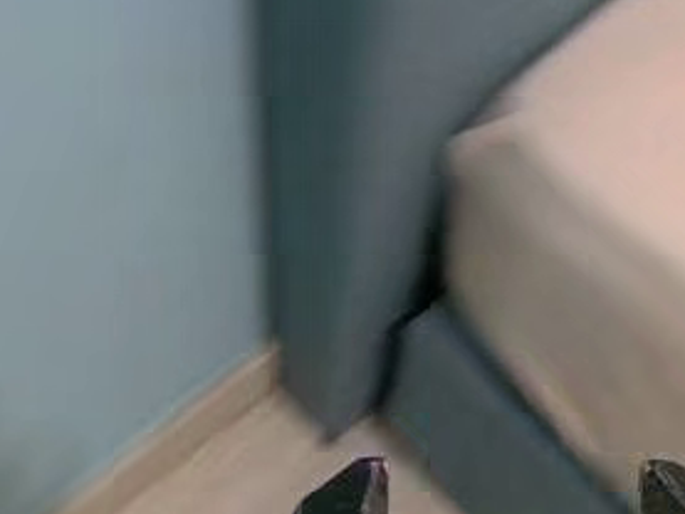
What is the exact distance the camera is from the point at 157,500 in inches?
33.78

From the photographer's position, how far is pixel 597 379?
0.565 m

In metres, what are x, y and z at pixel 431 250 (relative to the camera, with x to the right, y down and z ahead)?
(0.062, -0.003, 0.689)

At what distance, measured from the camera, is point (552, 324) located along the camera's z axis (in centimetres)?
57.8

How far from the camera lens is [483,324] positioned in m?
0.658

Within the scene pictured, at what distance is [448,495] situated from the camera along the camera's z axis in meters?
0.839

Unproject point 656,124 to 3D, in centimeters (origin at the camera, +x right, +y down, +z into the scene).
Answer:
(16.5, -6.9, 52.3)

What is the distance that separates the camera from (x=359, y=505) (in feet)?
0.307

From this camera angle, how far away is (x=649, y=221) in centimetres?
48.9

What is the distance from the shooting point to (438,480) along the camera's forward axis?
0.838 metres

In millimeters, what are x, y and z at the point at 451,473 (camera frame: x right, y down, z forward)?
(90, 178, 810)

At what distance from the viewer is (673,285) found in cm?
48.3
